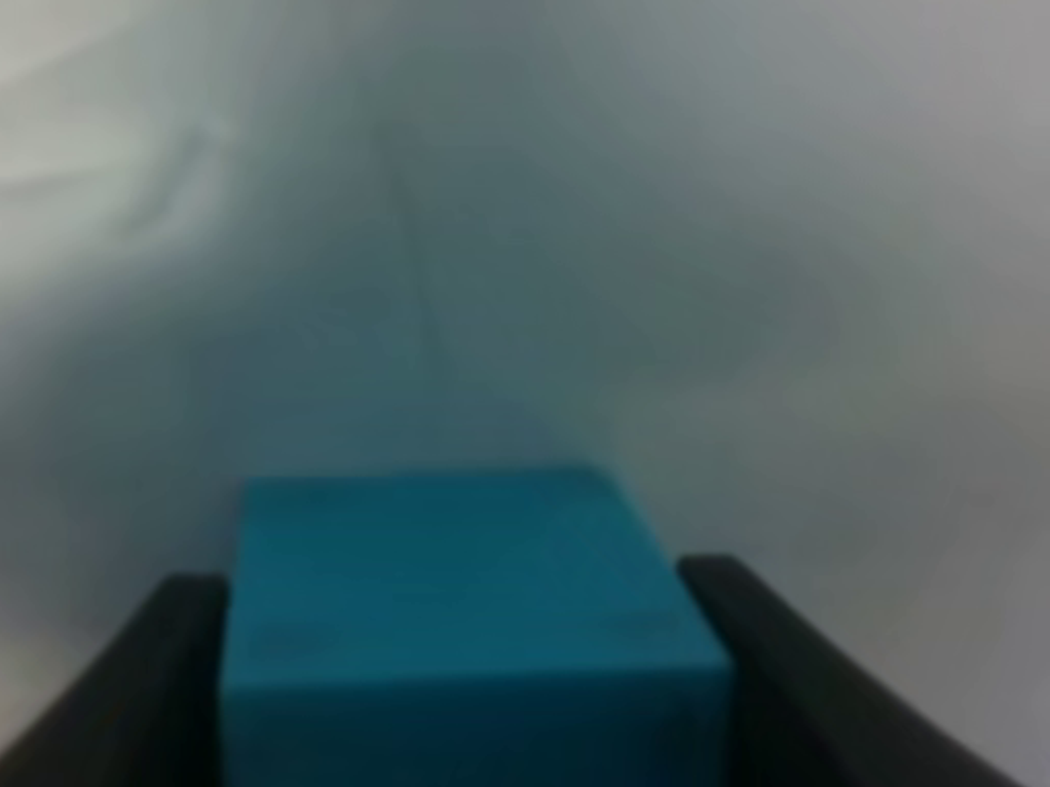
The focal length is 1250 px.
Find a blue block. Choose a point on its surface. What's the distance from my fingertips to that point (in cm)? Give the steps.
Where the fingertips would meet: pixel (422, 625), depth ~ 12.0 cm
Blue block: pixel (455, 640), depth ~ 10.1 cm
Ahead = object depth - fingertip depth = 10.1 - 12.0 = -1.9 cm
Right of the fingertips ~ 0.2 cm
Down from the fingertips ~ -0.4 cm
Total distance = sqrt(ahead**2 + right**2 + down**2) = sqrt((-1.9)**2 + 0.2**2 + (-0.4)**2) = 2.0 cm
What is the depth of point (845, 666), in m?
0.094
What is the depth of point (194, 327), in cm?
12.7
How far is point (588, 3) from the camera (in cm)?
12.3
